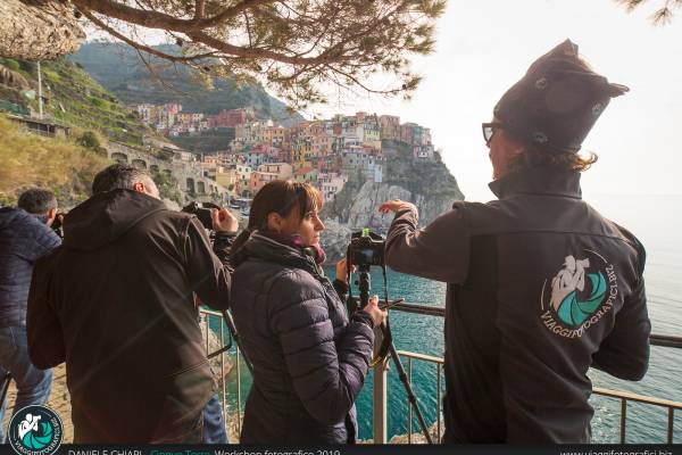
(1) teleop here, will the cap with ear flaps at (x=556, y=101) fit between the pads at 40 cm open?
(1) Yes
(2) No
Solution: 1
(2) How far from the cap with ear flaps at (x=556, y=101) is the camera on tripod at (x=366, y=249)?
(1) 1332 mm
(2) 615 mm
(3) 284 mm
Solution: 2
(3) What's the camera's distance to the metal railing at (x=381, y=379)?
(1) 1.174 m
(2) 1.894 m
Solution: 2
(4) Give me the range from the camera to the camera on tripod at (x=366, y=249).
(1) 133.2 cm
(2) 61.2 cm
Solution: 1
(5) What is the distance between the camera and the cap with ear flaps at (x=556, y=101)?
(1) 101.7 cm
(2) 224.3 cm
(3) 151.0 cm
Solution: 1
